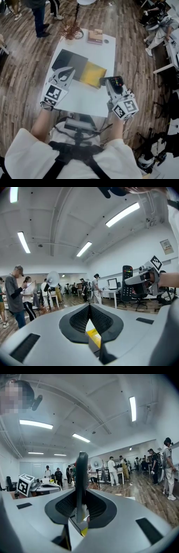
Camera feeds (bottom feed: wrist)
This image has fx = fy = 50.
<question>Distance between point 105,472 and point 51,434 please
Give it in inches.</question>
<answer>The distance separating point 105,472 and point 51,434 is roughly 185.7 inches.</answer>
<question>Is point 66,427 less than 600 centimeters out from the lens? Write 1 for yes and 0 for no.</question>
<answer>1</answer>
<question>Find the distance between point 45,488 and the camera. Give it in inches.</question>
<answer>Point 45,488 lies at roughly 6.6 inches from the camera.</answer>
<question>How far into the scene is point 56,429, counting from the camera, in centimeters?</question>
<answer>The z-distance from the camera to point 56,429 is 244.7 centimeters.</answer>
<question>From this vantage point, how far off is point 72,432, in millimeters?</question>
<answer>The camera sees point 72,432 at a depth of 3137 millimeters.</answer>
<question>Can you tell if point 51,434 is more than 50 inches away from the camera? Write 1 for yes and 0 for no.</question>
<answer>1</answer>
